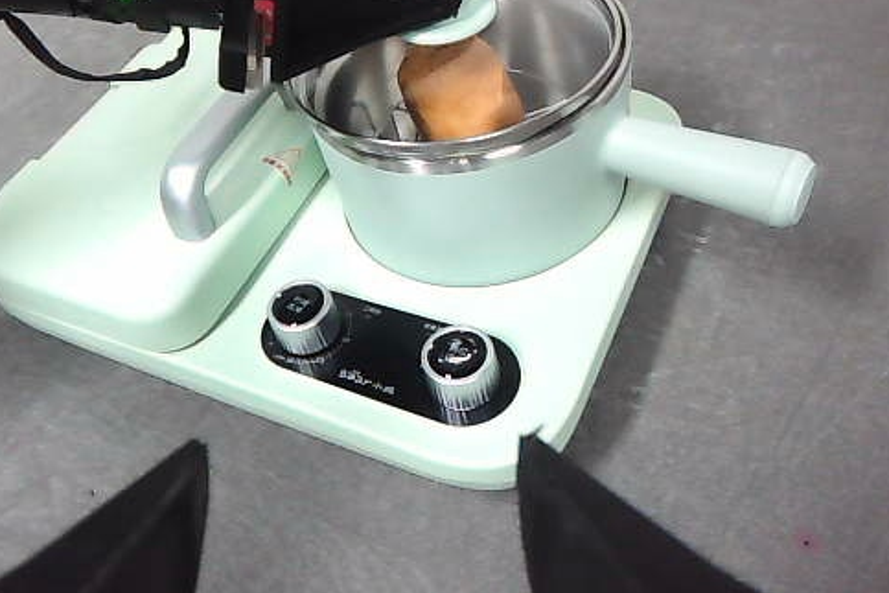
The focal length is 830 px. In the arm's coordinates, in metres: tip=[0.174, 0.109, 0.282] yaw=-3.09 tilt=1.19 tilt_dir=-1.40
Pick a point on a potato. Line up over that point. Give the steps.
Potato: pixel (461, 87)
Spot straight below the gripper: below the image
Error right in the image ≈ 0.016 m
Error up in the image ≈ 0.266 m
Image right, in the arm's axes = (cos(yaw), sin(yaw)) = (cos(-3.09), sin(-3.09)) = (-0.999, -0.052)
Image up, in the arm's axes = (-sin(yaw), cos(yaw)) = (0.052, -0.999)
Move = error right × image right + error up × image up = 0.016 × (-0.999, -0.052) + 0.266 × (0.052, -0.999) = (-0.002, -0.267) m
Target = tip + move = (0.174, 0.109) + (-0.002, -0.267) = (0.172, -0.158) m
Distance to move = √((-0.002)² + (-0.267)²) = 0.267 m
Lined up to begin with (within 0.02 m)? 0.267 ≥ 0.02, so no
